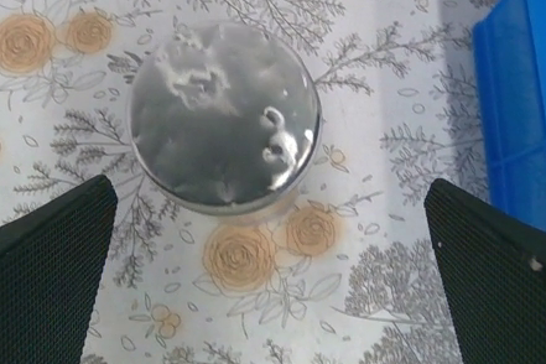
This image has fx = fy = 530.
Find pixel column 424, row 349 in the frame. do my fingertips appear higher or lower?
The fingertips are higher in the frame.
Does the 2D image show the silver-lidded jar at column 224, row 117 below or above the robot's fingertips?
In the 2D image, the silver-lidded jar at column 224, row 117 is above the robot's fingertips.
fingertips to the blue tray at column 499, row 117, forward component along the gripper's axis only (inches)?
Roughly 4.0 in ahead of the tips.
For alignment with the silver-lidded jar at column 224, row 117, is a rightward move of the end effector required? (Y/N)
N
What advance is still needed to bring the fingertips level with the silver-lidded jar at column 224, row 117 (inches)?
0.7 in from the fingertips.
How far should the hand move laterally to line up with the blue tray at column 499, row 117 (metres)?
Roughly 0.118 m to the right.
